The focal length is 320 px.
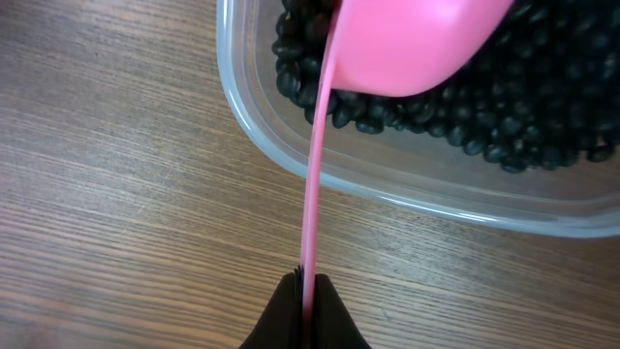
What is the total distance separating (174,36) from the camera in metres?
0.16

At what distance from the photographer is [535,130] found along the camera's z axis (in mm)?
126

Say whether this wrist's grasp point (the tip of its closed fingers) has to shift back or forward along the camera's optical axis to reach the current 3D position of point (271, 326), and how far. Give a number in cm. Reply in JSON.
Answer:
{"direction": "back", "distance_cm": 3.2}

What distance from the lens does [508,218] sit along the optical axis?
0.354 feet

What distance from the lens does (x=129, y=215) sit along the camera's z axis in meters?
0.21

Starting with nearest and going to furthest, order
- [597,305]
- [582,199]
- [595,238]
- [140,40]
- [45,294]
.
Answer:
1. [582,199]
2. [140,40]
3. [595,238]
4. [597,305]
5. [45,294]

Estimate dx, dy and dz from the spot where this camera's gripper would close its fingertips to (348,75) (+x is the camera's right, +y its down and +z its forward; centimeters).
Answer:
(1.4, -6.8, 1.1)

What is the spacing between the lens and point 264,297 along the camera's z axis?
23.7 centimetres

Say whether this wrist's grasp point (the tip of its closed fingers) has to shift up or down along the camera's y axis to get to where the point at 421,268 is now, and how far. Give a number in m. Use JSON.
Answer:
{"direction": "down", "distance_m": 0.030}

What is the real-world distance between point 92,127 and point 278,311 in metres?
0.17

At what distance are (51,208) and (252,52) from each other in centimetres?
20.6

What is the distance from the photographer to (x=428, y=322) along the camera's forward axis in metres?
0.24

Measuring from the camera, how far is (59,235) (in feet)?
0.73

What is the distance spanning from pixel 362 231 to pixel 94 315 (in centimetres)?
23.7

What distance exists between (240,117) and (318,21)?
43 millimetres

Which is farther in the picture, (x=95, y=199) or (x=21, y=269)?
(x=21, y=269)

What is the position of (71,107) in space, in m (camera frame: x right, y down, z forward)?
(-0.134, -0.038, 0.177)

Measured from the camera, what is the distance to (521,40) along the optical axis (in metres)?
0.13

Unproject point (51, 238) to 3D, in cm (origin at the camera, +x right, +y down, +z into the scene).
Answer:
(-18.4, 4.7, 22.4)

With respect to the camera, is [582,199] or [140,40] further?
[140,40]

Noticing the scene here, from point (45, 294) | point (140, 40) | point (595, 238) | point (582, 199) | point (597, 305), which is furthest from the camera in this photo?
point (45, 294)

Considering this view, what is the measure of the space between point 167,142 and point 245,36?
0.12m

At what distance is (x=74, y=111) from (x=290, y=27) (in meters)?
0.15

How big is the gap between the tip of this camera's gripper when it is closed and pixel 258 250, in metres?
0.13

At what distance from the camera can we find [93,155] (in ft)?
0.62

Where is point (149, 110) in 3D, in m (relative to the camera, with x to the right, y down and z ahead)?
(-0.088, -0.036, 0.175)
